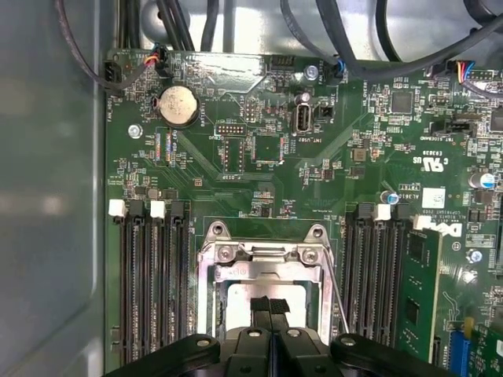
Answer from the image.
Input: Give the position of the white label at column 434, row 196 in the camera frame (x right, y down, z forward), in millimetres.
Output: (107, 3, 180)
